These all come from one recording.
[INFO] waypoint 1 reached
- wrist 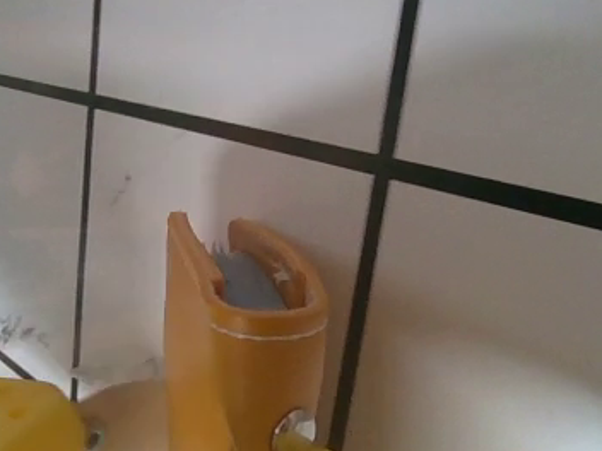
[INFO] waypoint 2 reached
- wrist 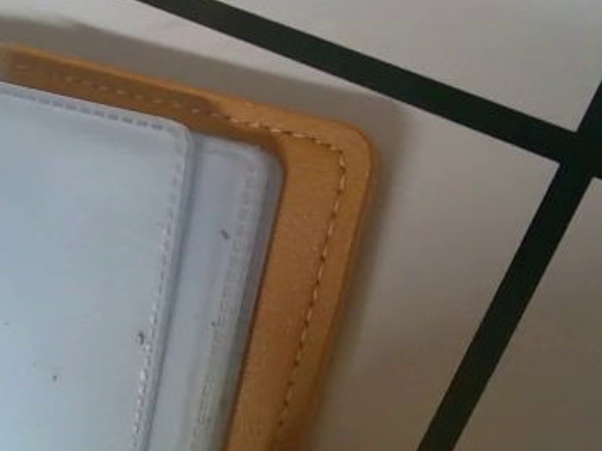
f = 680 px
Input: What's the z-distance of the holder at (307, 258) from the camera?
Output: 3 inches
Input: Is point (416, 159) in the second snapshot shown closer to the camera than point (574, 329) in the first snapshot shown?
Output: Yes
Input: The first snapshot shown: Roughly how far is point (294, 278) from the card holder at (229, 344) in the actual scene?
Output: 2 inches
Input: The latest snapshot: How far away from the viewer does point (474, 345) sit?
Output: 3 inches
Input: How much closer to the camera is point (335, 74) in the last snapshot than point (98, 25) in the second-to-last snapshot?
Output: 4 inches
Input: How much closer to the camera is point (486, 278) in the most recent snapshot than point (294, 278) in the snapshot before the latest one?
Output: 2 inches
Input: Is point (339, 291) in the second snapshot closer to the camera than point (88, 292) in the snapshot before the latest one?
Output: Yes
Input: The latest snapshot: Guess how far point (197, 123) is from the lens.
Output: 4 inches
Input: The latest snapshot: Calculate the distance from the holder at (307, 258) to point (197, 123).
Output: 1 inch
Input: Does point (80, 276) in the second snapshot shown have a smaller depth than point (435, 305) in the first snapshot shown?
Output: Yes
